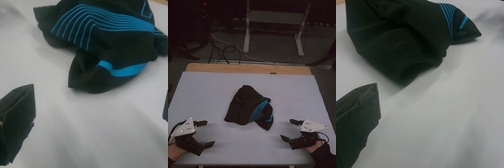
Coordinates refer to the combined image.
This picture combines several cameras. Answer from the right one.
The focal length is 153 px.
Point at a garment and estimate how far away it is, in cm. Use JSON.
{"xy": [400, 38], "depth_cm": 21.5}
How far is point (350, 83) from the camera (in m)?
0.206
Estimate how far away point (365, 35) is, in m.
0.228
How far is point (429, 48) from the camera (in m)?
0.223
